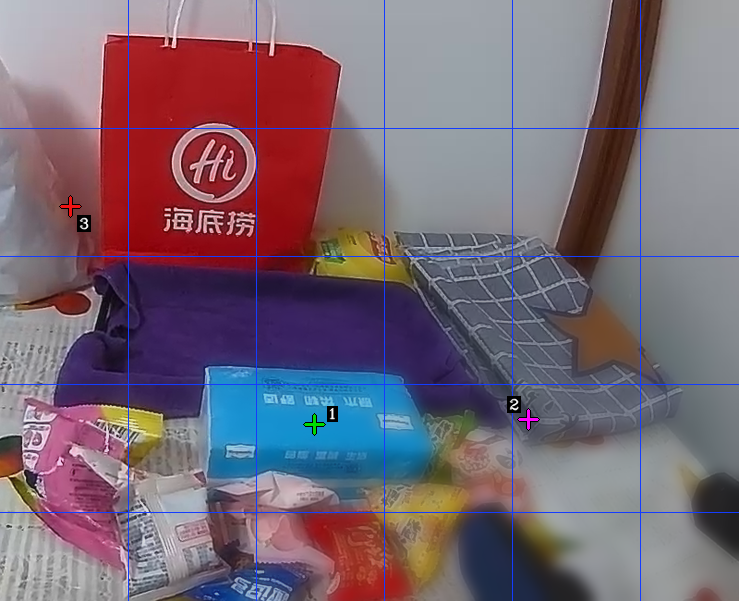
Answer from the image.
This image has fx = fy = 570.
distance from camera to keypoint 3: 55cm
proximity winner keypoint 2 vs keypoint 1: keypoint 1
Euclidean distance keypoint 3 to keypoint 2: 52cm
